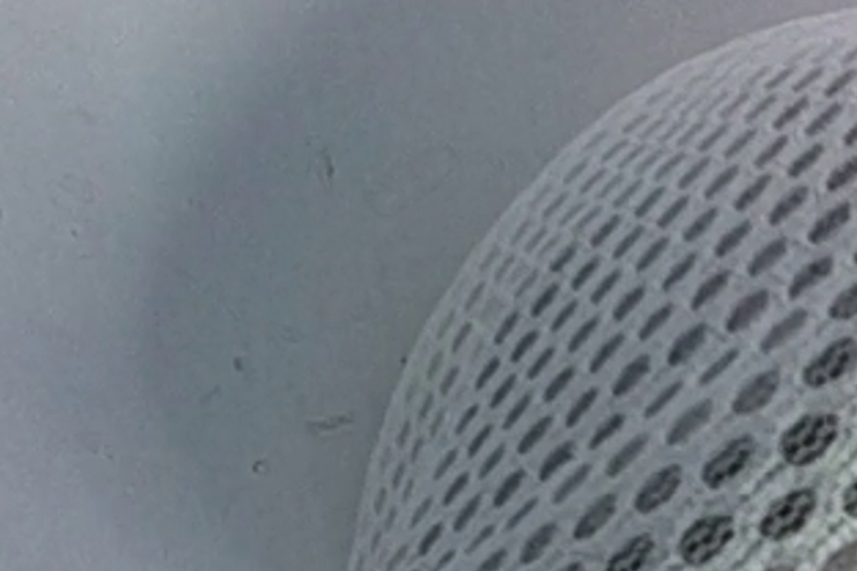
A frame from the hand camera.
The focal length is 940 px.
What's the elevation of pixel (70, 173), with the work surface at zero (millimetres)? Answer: About 0 mm
